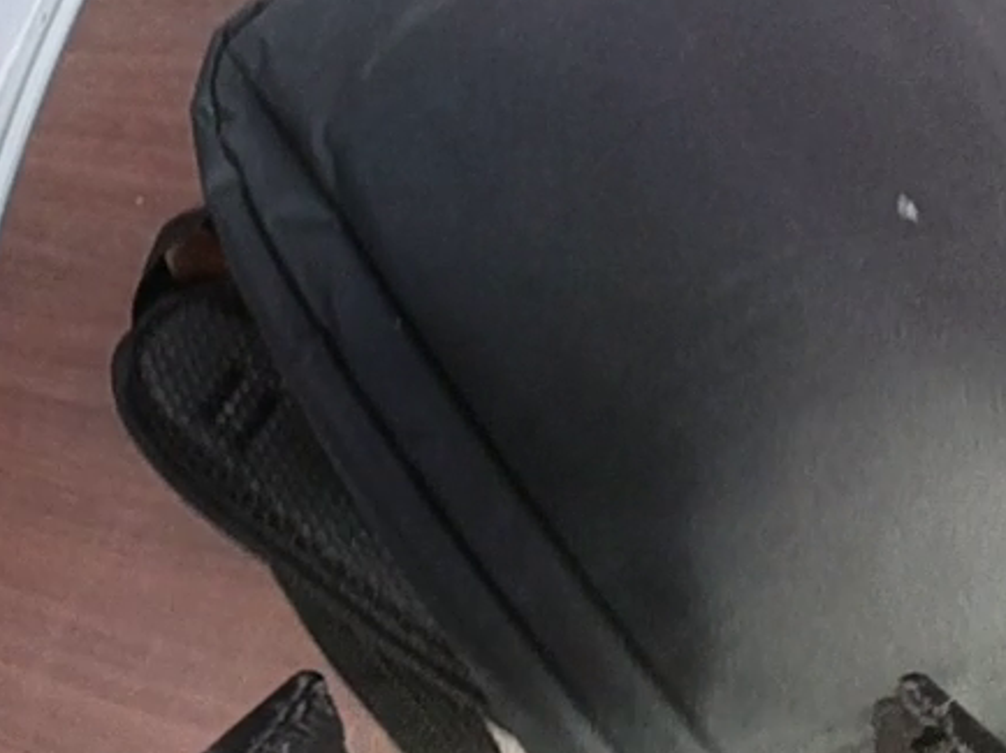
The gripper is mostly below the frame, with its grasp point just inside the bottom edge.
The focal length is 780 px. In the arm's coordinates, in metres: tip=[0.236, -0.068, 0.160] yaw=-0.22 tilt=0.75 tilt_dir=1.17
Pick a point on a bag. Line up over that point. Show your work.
Bag: pixel (759, 309)
Where the gripper would land: (560, 663)
Gap right in the picture ≈ 0.037 m
Gap up in the picture ≈ 0.072 m
Picture right, in the arm's axes = (cos(yaw), sin(yaw)) = (cos(-0.22), sin(-0.22)) = (0.976, -0.218)
Picture up, in the arm's axes = (-sin(yaw), cos(yaw)) = (0.218, 0.976)
Move = gap right × picture right + gap up × picture up = 0.037 × (0.976, -0.218) + 0.072 × (0.218, 0.976) = (0.052, 0.062) m
New position = tip + move = (0.236, -0.068) + (0.052, 0.062) = (0.288, -0.006) m
Length of the move = √(0.052² + 0.062²) = 0.081 m
Lined up to begin with (within 0.02 m)? 0.081 ≥ 0.02, so no
